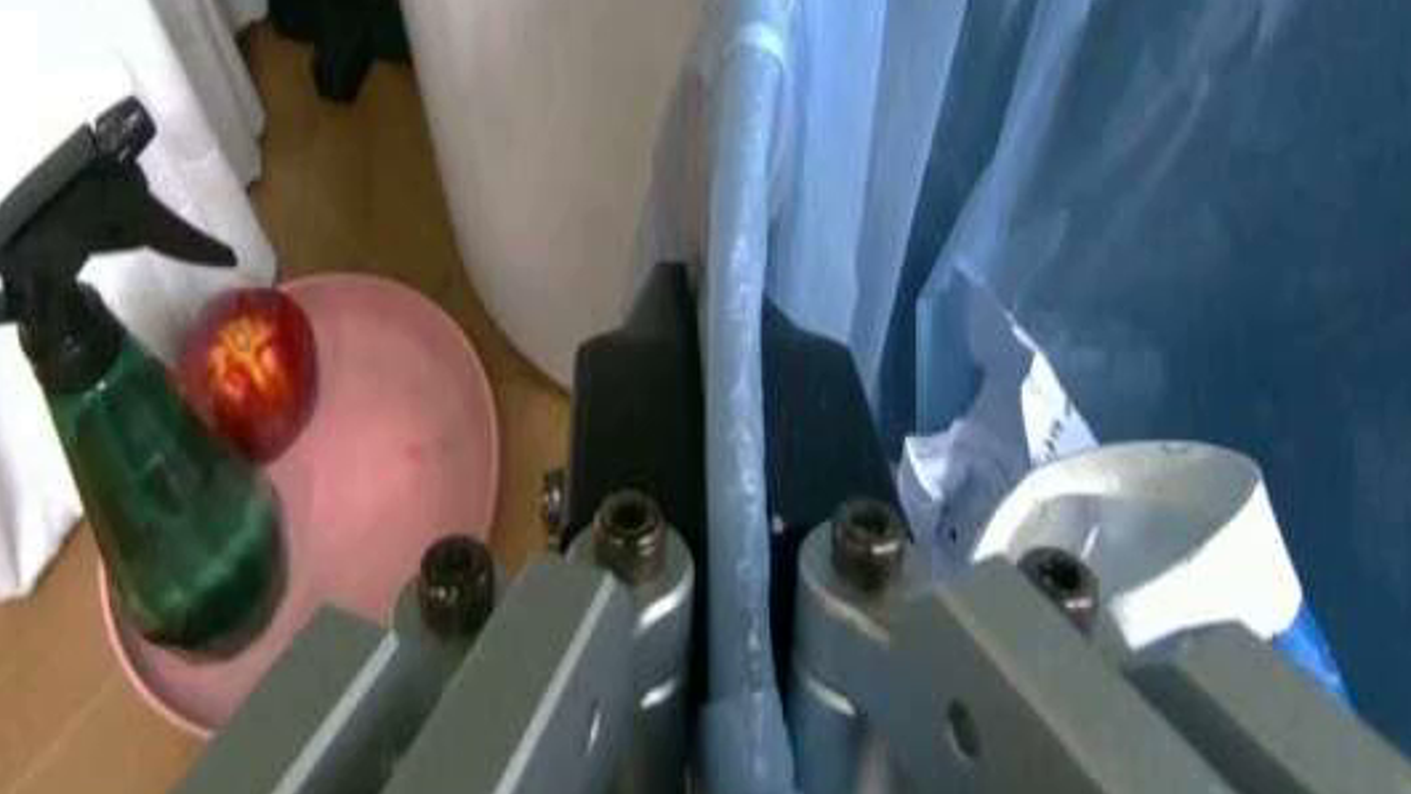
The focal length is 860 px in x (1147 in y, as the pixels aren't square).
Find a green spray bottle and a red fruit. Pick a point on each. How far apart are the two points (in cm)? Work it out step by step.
Green spray bottle: pixel (182, 510), depth ~ 38.2 cm
Red fruit: pixel (246, 369), depth ~ 43.0 cm
Difference across the image ~ 4.6 cm
Depth difference = 43.0 - 38.2 = 4.8 cm
Distance = sqrt(difference across the image**2 + depth difference**2) = sqrt(4.6**2 + 4.8**2) = 6.6 cm
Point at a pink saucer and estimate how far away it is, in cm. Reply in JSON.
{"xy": [387, 470], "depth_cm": 47.8}
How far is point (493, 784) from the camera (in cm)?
6.6
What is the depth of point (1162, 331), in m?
0.239
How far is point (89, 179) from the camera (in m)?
0.295
